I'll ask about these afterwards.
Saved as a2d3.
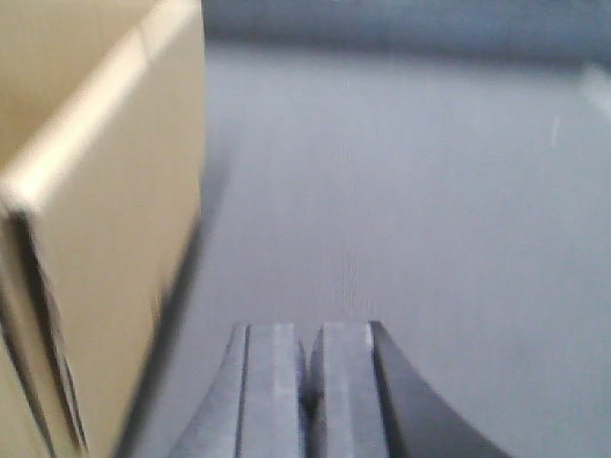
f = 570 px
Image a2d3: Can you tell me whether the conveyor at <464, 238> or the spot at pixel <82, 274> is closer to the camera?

spot at pixel <82, 274>

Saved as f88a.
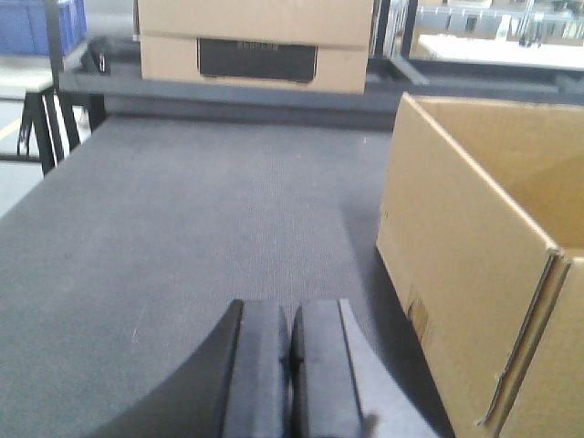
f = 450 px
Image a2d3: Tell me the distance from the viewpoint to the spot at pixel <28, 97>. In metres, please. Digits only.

0.49

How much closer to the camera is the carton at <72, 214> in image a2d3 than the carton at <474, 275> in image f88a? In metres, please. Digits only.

0.09

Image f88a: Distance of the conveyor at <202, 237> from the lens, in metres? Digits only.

0.59

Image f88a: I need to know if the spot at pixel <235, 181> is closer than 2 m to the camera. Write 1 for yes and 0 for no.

1

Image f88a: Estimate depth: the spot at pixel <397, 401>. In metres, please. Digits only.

0.07

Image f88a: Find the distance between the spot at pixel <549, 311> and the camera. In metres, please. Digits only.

0.25

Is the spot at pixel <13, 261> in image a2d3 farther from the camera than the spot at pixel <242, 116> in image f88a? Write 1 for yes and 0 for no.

0

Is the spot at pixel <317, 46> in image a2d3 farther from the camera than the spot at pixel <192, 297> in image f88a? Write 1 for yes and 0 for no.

1

